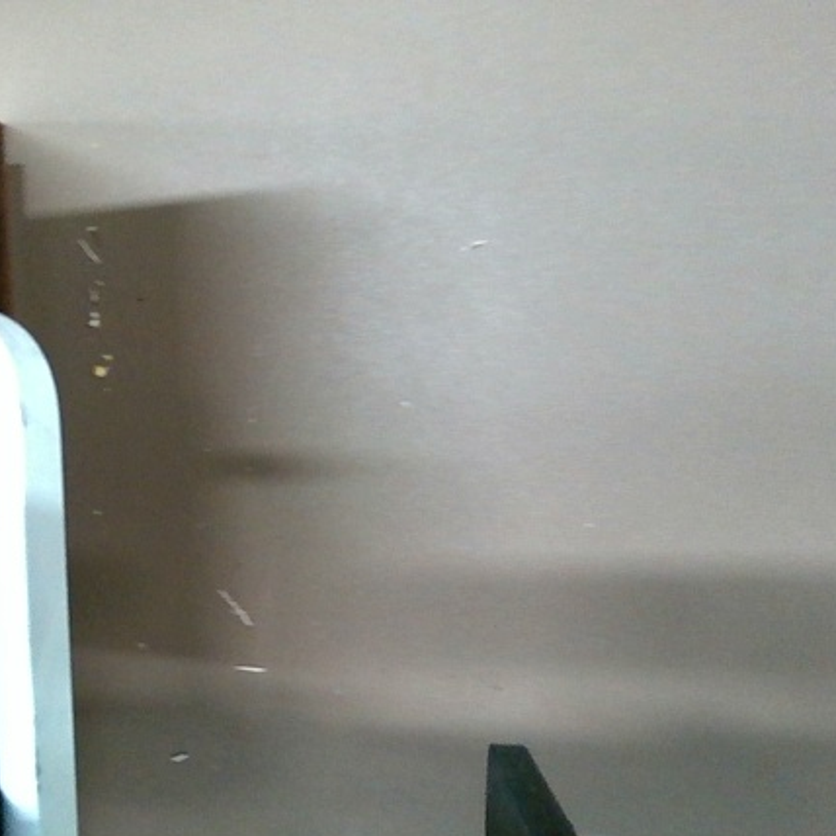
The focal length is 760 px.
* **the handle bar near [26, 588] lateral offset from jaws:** left: 3.7 centimetres
